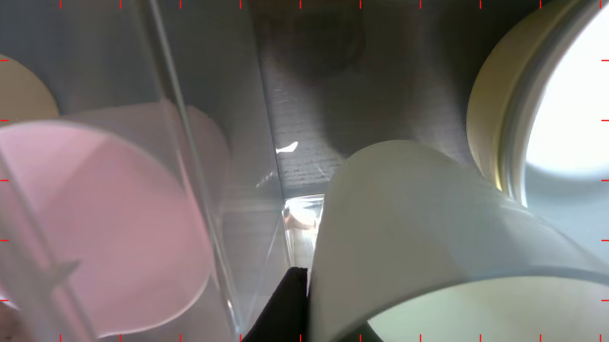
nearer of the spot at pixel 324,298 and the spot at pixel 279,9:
the spot at pixel 324,298
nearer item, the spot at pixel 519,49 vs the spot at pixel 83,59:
the spot at pixel 519,49
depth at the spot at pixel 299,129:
168 millimeters
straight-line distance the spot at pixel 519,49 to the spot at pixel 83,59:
193 millimeters
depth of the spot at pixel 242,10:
145 millimeters
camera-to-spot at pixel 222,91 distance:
159 millimeters
